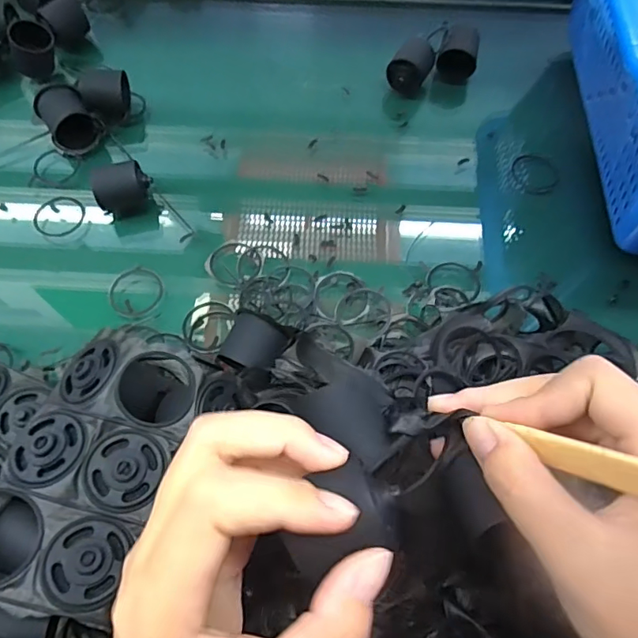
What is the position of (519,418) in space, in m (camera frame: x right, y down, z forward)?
(0.070, 0.035, 0.174)

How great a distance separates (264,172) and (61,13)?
1.284 ft

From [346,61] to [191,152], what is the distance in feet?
0.86

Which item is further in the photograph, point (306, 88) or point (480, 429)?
point (306, 88)

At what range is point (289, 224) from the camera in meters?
0.71

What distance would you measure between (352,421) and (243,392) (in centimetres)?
7.9

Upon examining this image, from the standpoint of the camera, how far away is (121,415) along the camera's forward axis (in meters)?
0.22

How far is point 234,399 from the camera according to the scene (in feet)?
0.80

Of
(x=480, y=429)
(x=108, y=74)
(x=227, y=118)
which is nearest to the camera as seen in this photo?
(x=480, y=429)

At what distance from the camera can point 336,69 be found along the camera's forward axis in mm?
726

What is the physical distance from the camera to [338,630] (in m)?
0.14

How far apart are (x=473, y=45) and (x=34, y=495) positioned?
42.5 cm

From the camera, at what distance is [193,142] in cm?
74.1

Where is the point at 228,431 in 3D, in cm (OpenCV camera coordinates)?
(-2.8, 3.5, 15.5)

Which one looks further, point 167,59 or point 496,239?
point 167,59

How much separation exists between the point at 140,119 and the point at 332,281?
21.7 centimetres

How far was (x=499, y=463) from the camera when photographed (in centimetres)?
16.6

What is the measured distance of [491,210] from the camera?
49.7 centimetres

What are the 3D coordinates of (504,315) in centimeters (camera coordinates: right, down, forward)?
(10.6, -0.2, 28.5)

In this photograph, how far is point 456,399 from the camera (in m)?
0.20

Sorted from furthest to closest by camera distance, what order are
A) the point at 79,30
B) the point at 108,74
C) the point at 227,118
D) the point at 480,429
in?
the point at 227,118 → the point at 79,30 → the point at 108,74 → the point at 480,429

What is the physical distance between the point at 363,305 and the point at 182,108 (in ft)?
1.76

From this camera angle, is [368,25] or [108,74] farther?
[368,25]
